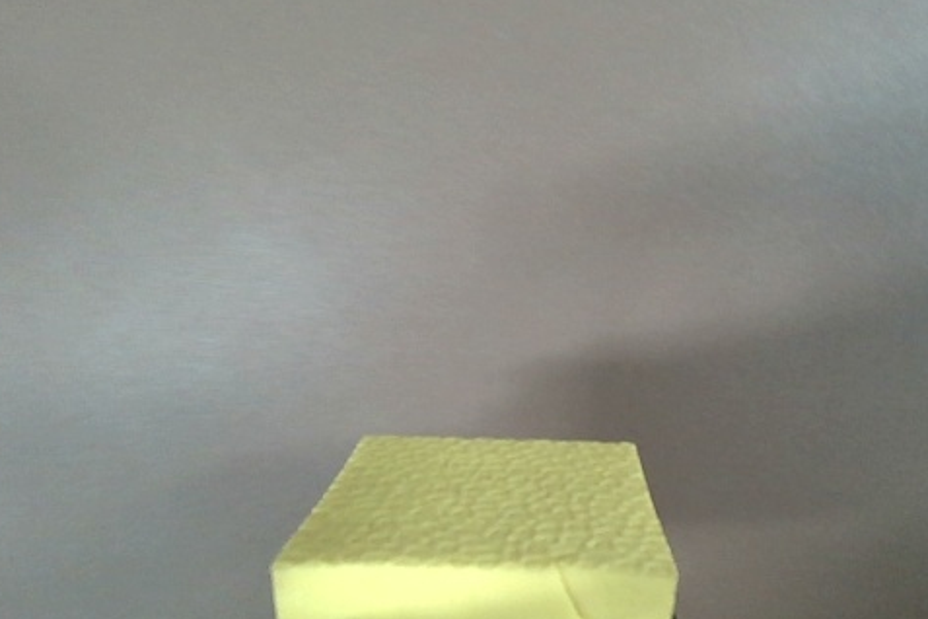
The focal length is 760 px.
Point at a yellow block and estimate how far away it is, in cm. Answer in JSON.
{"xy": [473, 590], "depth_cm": 10.5}
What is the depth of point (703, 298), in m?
0.26
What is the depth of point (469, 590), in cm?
10.5
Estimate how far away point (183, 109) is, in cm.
24.7
